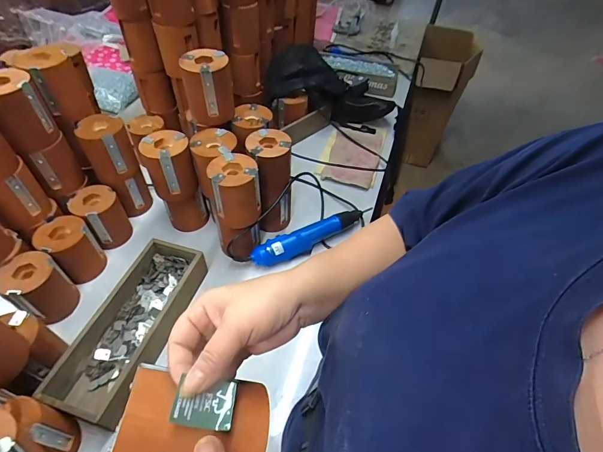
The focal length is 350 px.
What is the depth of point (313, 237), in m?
0.676
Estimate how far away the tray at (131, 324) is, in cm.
55.6
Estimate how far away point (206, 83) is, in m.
0.567
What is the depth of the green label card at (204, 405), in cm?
23.6
